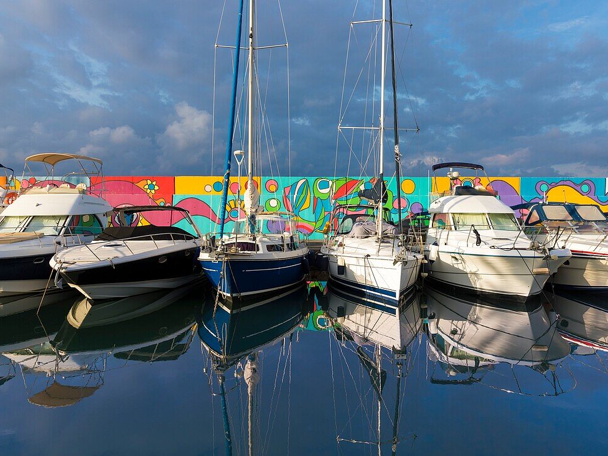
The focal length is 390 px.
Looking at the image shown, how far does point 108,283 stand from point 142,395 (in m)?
5.67

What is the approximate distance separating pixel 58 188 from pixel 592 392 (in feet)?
50.9

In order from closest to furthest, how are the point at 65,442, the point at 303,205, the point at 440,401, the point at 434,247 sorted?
the point at 65,442 < the point at 440,401 < the point at 434,247 < the point at 303,205

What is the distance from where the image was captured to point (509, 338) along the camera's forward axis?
305 inches

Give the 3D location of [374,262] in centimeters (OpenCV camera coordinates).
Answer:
(193, 93, 1063)

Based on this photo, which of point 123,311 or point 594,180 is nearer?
point 123,311

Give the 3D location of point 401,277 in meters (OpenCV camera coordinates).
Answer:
(2.53, 1.27, 10.07)

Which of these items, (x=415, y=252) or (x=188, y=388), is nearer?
(x=188, y=388)

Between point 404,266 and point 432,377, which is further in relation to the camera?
point 404,266

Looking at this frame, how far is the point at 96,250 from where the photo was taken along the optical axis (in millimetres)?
10774

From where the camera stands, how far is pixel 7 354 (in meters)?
7.24

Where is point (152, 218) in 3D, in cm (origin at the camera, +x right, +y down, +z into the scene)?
(-804, -49, 2108)

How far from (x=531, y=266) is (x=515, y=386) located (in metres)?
5.49

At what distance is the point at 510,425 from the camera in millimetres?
4781

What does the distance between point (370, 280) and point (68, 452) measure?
7.94 meters

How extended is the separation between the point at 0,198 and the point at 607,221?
24991 millimetres

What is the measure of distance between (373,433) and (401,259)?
5890 millimetres

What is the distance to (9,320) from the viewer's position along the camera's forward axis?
30.2ft

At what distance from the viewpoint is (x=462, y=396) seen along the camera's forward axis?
557 cm

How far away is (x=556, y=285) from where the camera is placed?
1259cm

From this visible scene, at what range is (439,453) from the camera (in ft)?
14.0

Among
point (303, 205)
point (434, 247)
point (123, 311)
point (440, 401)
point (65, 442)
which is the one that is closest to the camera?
point (65, 442)

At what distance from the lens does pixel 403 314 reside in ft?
32.2
